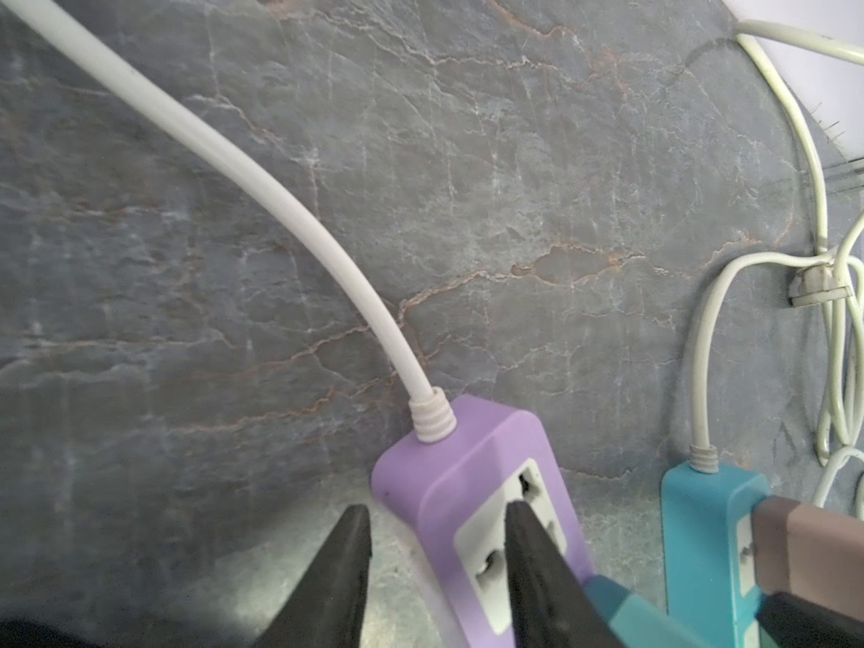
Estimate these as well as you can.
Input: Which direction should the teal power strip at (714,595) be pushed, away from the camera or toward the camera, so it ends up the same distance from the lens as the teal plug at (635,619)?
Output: toward the camera
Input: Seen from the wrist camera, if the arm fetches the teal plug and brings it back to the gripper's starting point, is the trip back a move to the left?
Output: yes
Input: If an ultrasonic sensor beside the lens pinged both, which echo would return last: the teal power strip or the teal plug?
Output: the teal power strip
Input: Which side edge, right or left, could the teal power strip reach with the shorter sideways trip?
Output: right
